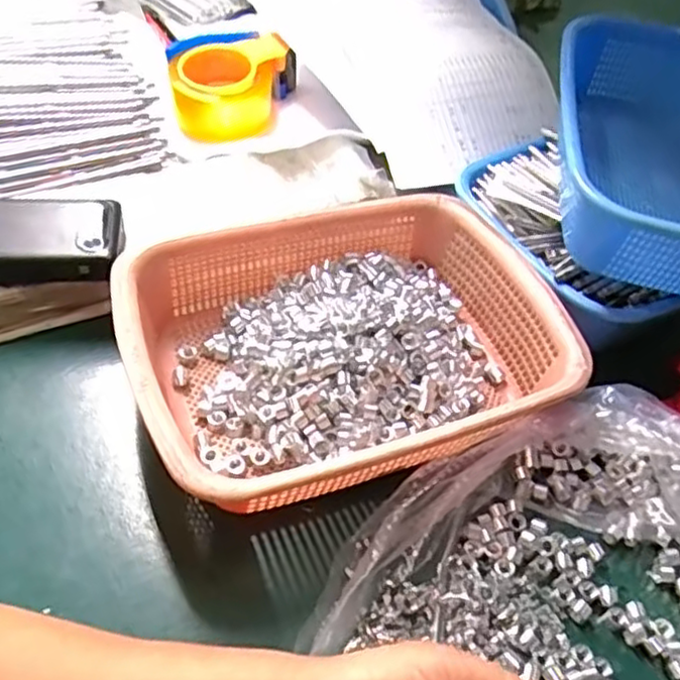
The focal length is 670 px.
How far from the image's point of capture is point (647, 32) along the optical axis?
0.621 meters

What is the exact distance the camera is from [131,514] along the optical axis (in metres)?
0.420

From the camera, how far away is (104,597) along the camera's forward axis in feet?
1.275

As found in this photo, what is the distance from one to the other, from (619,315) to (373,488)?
0.229 meters

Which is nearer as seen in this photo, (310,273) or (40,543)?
(40,543)

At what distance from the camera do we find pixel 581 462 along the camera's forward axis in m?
0.476

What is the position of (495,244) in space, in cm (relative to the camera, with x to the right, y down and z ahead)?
(12.1, -7.4, 52.1)

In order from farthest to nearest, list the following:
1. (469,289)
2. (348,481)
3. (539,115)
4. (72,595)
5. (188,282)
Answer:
(539,115)
(469,289)
(188,282)
(348,481)
(72,595)

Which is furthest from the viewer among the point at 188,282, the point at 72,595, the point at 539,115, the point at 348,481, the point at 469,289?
the point at 539,115

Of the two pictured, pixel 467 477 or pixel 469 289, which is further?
pixel 469 289

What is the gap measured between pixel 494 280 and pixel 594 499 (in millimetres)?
179

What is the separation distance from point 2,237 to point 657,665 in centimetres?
50.7

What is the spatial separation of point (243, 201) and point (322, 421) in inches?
9.71

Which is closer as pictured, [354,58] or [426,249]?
[426,249]

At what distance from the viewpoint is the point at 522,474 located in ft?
1.516

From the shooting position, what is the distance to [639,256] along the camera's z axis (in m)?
0.476

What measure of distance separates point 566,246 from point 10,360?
16.68 inches

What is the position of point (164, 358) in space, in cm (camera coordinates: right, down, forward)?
(-12.4, 1.3, 47.6)

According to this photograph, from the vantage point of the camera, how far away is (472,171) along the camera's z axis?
585 millimetres

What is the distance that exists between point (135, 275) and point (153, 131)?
234mm

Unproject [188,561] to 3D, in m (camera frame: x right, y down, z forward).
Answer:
(-0.094, 0.138, 0.417)

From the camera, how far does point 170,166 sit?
0.596 m

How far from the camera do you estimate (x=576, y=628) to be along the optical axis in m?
0.405
